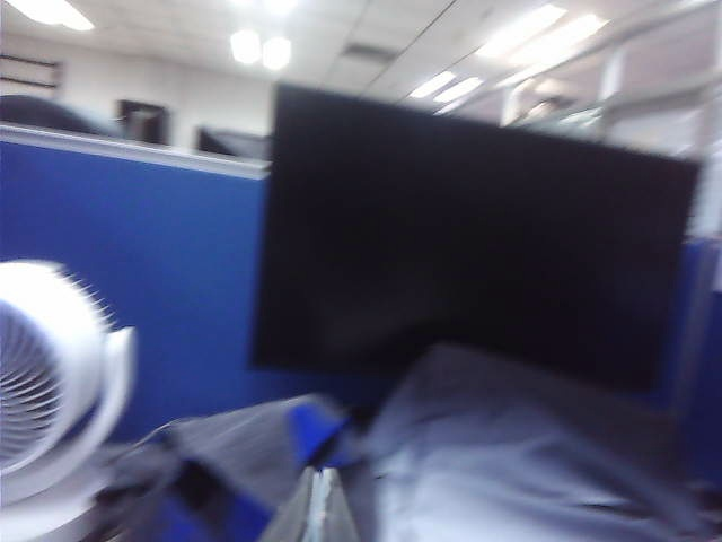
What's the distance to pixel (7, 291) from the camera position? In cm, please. approximately 47.1cm
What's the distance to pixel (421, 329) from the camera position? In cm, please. approximately 68.7cm
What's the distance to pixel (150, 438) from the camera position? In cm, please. approximately 75.7cm
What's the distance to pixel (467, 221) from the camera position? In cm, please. approximately 66.6cm
